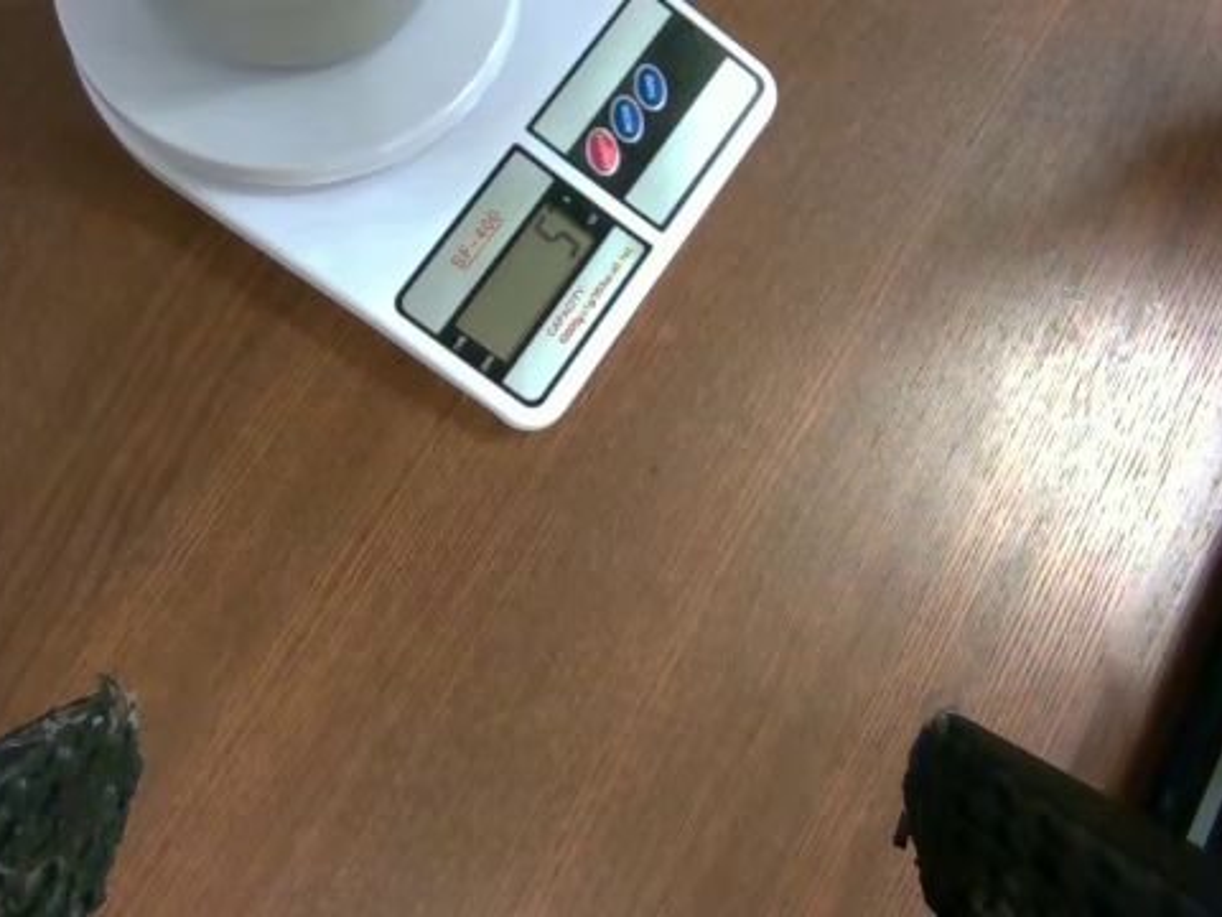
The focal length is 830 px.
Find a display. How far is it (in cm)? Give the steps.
Pixel: (548, 253)
Edges: (480, 343), (572, 220)
Span in pixels = √((572 - 480)² + (343 - 220)²) = 154 px
Physical span ≈ 5.0 cm
Distance = focal length × physical span / span in pixels = 830 × 5.0 / 154 = 26.9 cm
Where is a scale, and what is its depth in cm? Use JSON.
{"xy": [474, 174], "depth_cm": 26.4}
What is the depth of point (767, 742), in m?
0.264
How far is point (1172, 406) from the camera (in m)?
0.292
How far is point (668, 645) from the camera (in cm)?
26.6
